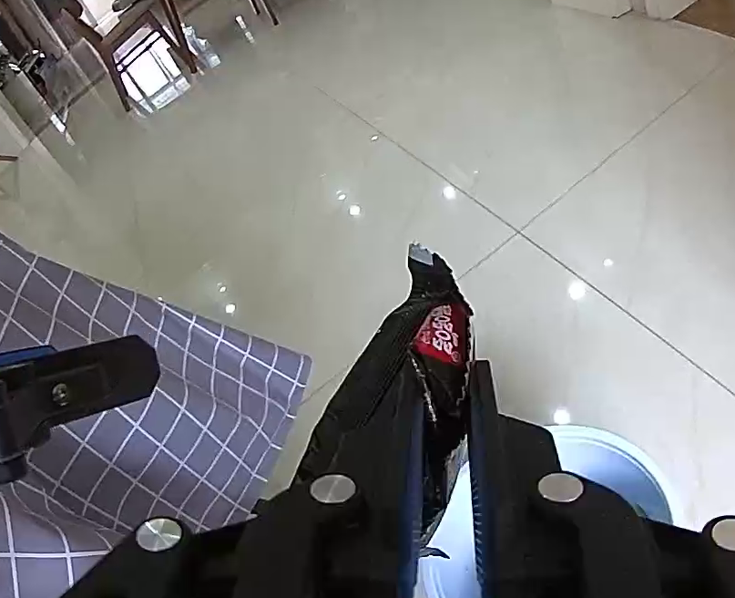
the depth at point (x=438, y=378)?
118 mm
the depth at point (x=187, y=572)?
72 mm
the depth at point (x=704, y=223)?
848 mm
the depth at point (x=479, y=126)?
1302 mm
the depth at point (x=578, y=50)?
1318 mm
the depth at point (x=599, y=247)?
927 mm
